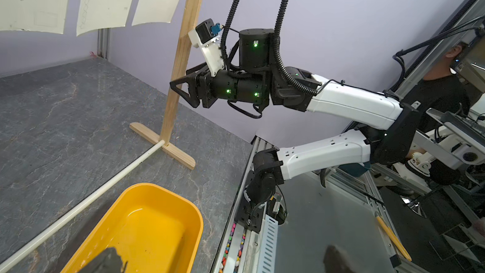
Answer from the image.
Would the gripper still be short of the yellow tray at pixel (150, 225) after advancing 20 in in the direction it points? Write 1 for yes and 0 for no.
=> 0
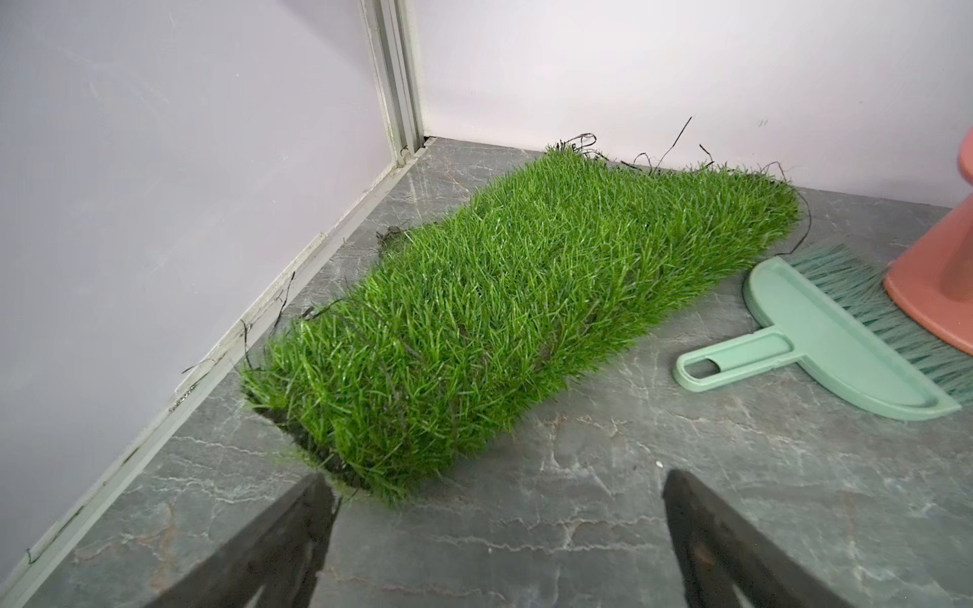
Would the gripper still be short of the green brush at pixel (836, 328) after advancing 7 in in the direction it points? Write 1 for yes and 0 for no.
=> 0
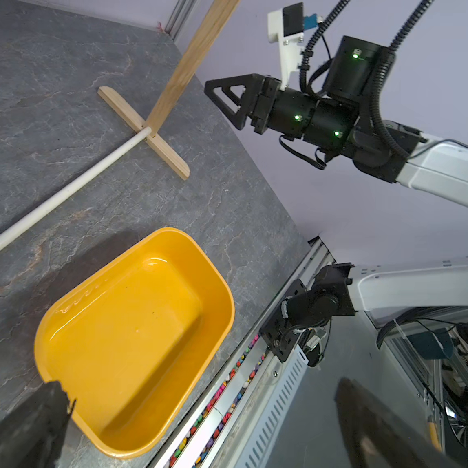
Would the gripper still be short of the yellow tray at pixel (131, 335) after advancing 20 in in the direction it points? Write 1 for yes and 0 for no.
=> 0
